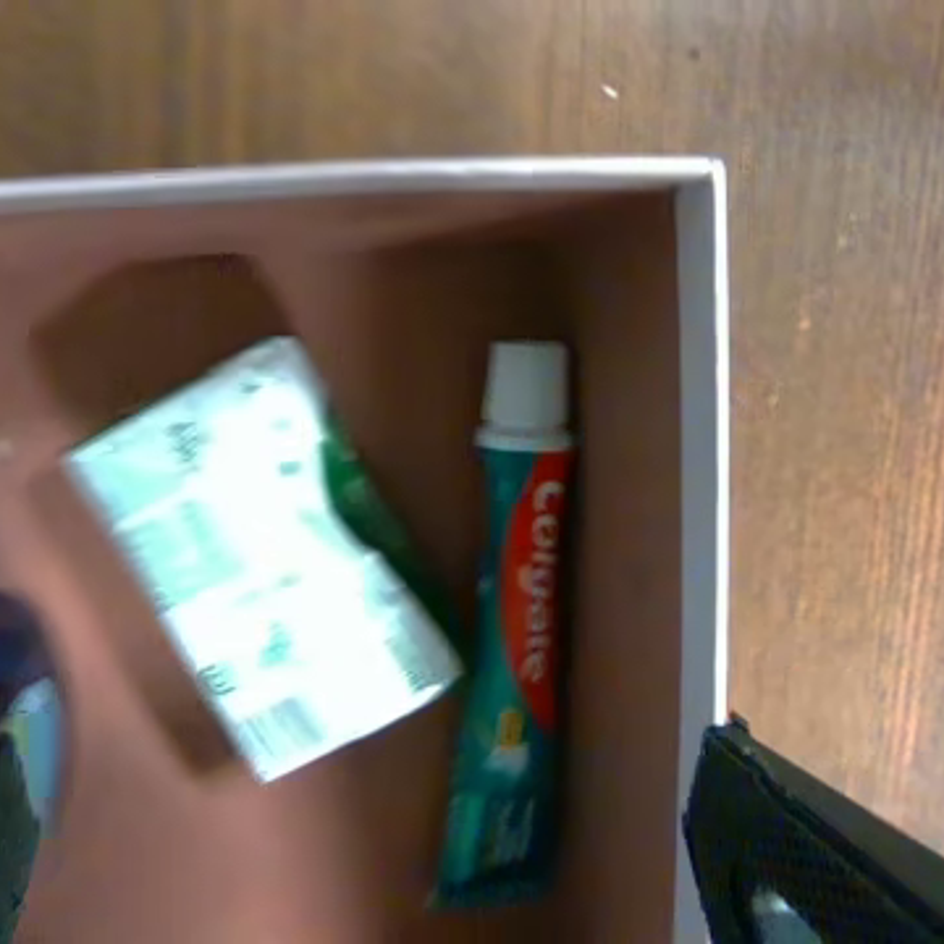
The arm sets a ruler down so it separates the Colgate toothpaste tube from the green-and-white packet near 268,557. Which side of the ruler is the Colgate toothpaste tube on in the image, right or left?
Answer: Right.
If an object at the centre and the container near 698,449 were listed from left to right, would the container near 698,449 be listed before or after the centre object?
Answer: After.
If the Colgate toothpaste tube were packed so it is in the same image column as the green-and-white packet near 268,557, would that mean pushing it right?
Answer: No.
